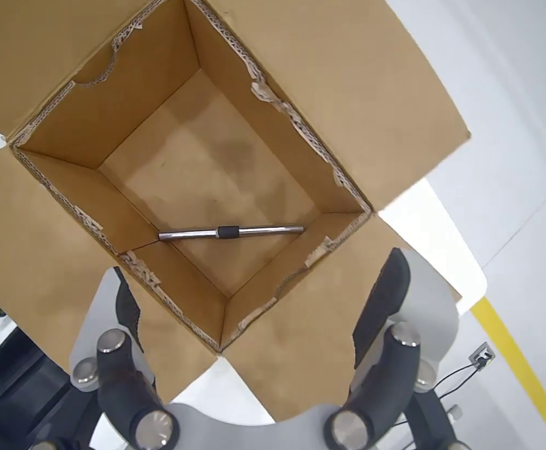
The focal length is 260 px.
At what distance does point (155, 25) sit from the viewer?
269 mm

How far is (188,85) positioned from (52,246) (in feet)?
0.963

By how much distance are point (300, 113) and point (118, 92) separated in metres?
0.224

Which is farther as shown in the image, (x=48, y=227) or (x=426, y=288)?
(x=48, y=227)

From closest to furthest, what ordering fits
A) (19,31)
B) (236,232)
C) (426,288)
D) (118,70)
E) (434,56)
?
1. (426,288)
2. (19,31)
3. (118,70)
4. (236,232)
5. (434,56)

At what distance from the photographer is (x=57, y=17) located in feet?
0.693

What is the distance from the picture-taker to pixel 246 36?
25.4cm

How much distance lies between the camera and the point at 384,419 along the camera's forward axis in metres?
0.059

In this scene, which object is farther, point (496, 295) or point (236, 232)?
point (496, 295)

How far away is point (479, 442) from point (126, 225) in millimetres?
1976

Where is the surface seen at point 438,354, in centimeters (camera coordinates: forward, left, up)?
(7.6, -4.9, -3.9)

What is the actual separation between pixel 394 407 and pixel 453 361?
155.7 centimetres

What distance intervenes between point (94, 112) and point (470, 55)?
4.951ft

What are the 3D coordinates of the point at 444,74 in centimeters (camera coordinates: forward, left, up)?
(113.4, -74.2, 65.1)

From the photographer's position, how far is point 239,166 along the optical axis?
41.3cm

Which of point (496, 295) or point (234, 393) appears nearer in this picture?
point (234, 393)

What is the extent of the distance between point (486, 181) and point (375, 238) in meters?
1.285

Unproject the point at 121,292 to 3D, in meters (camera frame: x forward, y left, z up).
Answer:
(0.098, 0.059, -0.027)

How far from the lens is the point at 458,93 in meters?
1.150

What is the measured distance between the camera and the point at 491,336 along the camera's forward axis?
4.101ft

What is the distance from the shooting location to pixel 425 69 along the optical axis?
0.256 meters

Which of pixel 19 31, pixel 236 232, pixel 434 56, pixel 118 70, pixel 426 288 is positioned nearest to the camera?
pixel 426 288

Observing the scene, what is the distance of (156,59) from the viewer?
12.39 inches
